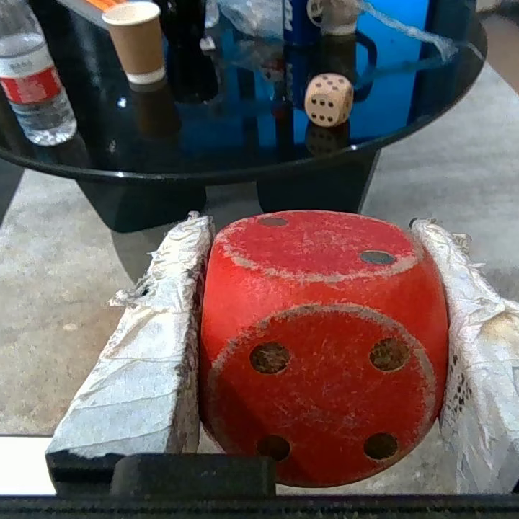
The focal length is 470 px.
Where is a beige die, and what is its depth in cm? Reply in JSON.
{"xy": [329, 92], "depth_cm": 57.4}
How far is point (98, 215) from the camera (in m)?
1.177
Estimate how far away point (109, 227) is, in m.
1.115
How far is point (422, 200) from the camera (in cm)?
114.5
